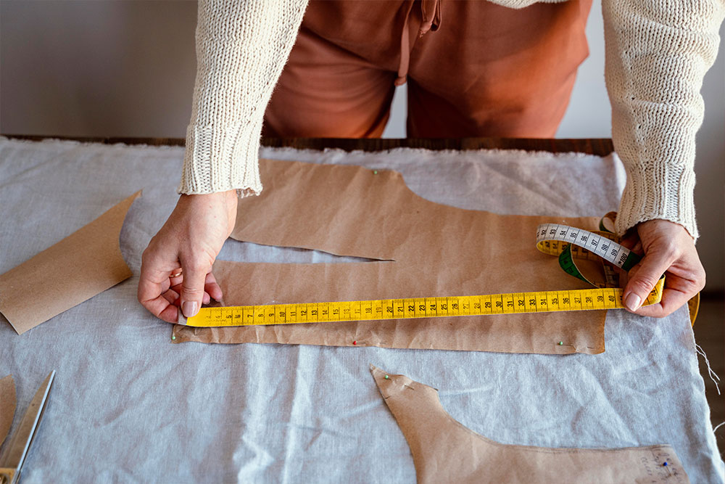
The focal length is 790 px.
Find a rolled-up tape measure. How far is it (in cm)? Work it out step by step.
Position in the image: (465, 305)
Edges: (178, 323), (664, 279)
Span in pixels = √((664 − 178)² + (323 − 279)²) = 488 px
Real span ≈ 43.0 cm
Distance = focal length × real span / span in pixels = 790 × 43.0 / 488 = 69.6 cm
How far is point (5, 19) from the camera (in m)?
1.003
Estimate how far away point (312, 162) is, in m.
0.845
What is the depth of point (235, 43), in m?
0.639
